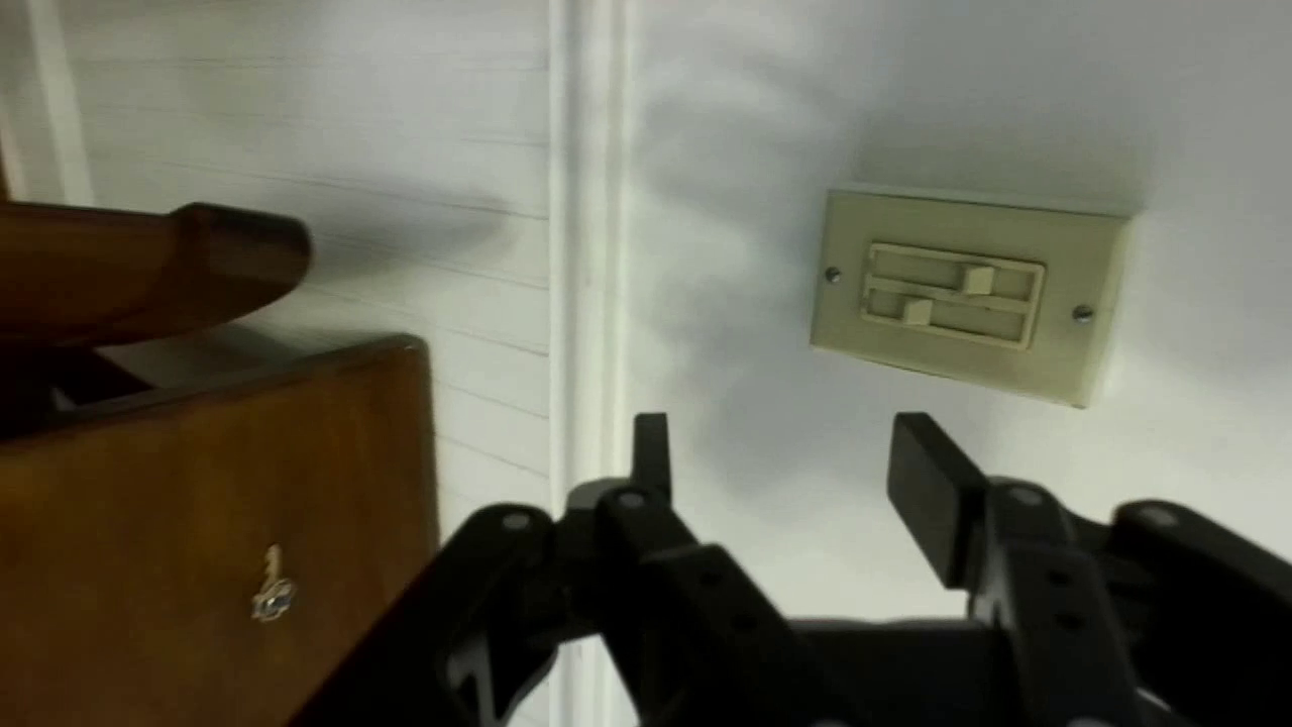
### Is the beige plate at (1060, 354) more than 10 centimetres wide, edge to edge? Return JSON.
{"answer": false}

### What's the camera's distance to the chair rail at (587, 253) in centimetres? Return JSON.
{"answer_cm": 43.4}

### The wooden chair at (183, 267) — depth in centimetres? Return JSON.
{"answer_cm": 23.5}

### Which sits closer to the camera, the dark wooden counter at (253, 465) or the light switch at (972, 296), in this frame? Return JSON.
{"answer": "light switch"}

